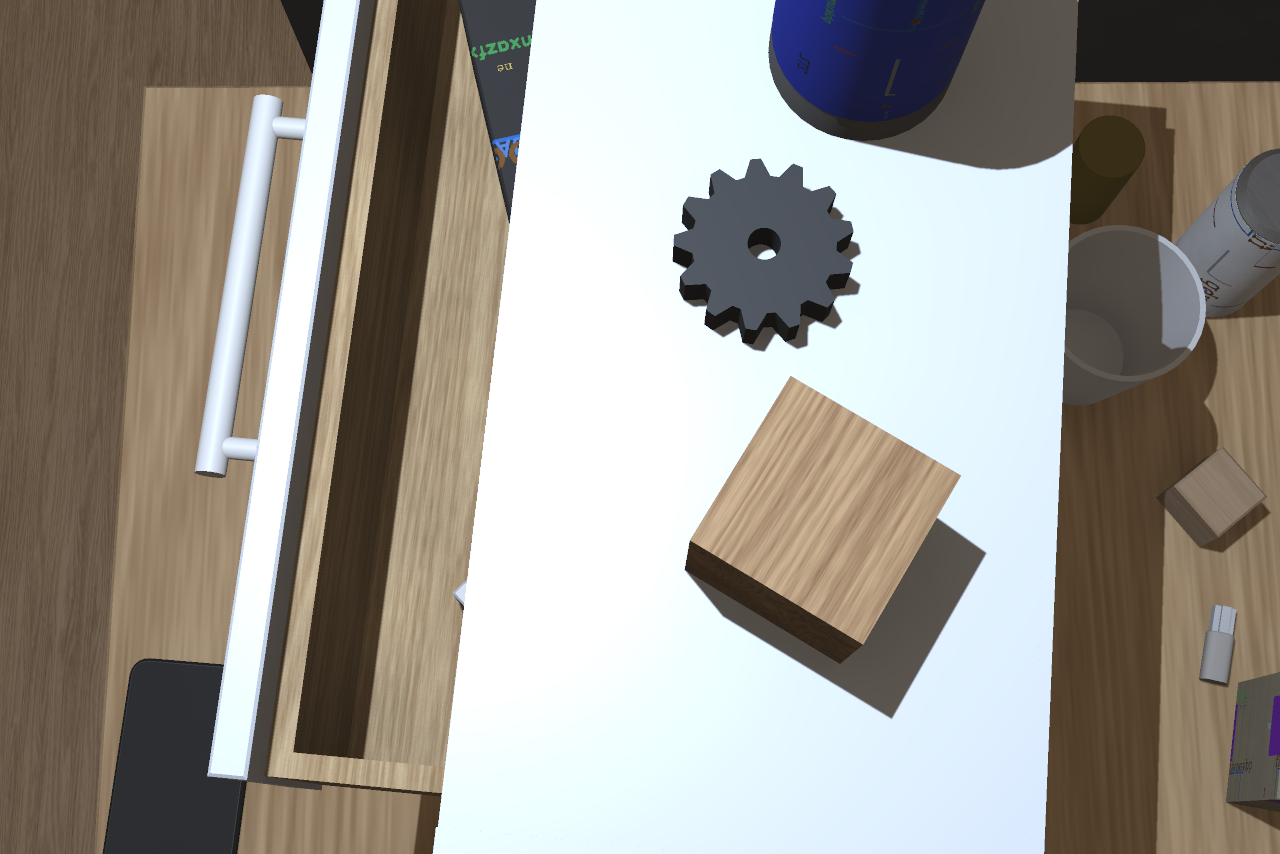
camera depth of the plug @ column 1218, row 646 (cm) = 94.9
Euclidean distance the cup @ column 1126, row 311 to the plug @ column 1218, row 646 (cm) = 19.3
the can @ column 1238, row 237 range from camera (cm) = 89.6
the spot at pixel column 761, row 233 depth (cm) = 52.5
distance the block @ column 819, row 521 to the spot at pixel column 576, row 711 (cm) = 9.7
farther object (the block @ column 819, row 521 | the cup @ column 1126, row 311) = cup
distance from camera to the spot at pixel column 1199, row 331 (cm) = 89.5
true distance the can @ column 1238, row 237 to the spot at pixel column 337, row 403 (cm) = 53.5
